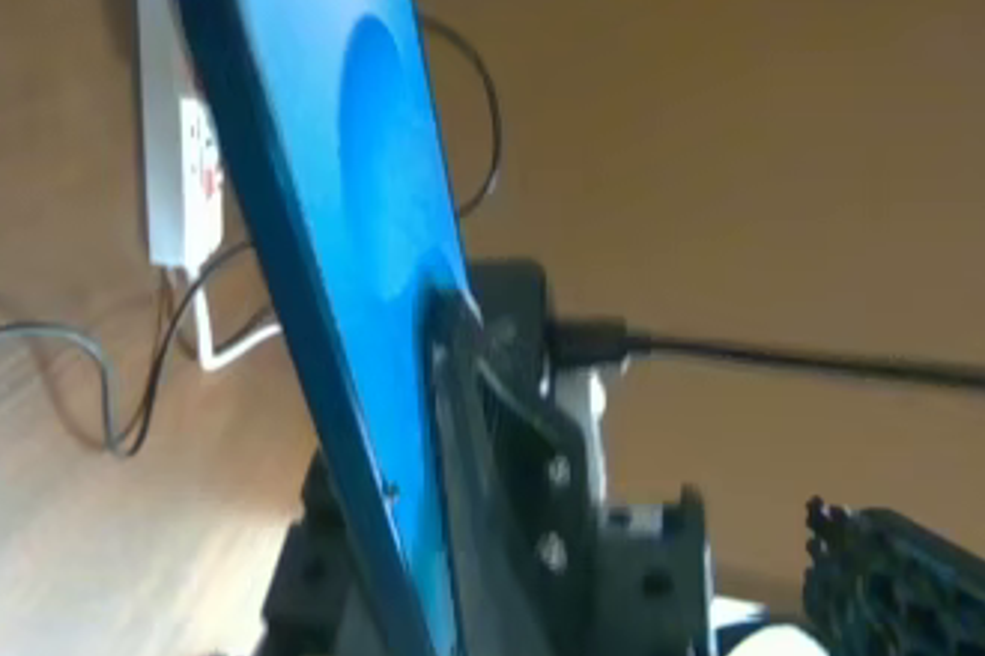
Q1. How far away is the phone at pixel (335, 207) from the hand's fingertips?
(A) 43 mm
(B) 77 mm
(C) 136 mm
A1. A

